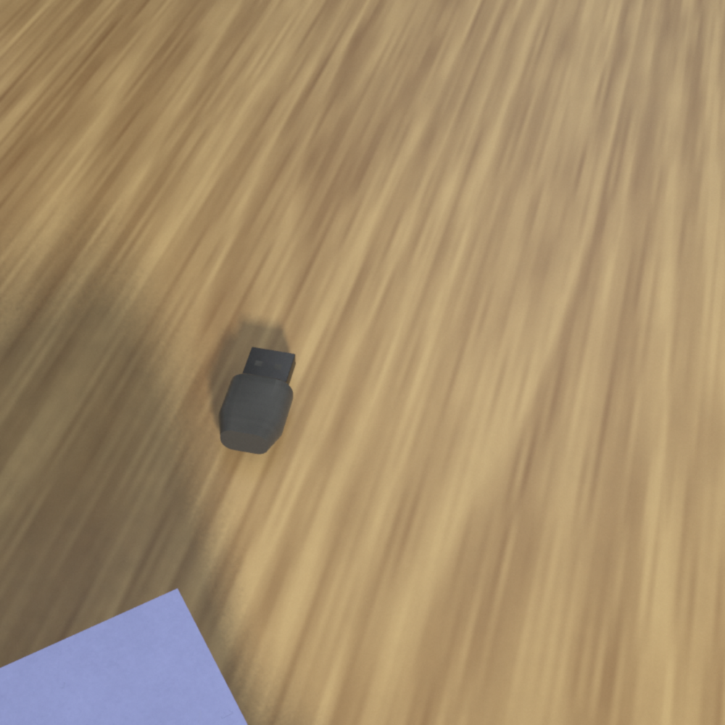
how much deeper in the frame is the plug at x=257, y=402 than the point at x=130, y=652
1. 1.7in
2. 2.7in
3. 4.1in
3
Judging from the image, how far is the plug at x=257, y=402 from the point at x=85, y=655?
1. 1.2in
2. 2.3in
3. 4.4in
4. 0.6in
3
Distance of the point at x=232, y=679 from the lens?
1. 41.5in
2. 19.6in
3. 9.3in
4. 87.6in
3
distance from camera to the point at x=85, y=655?
1. 3.3in
2. 6.8in
3. 0.8in
4. 1.6in
2
i need the depth for the point at x=201, y=702
1. 6.6in
2. 11.5in
1
Please compare the point at x=37, y=641 and the point at x=183, y=627 and say which is nearer to the camera.
1. the point at x=183, y=627
2. the point at x=37, y=641
1
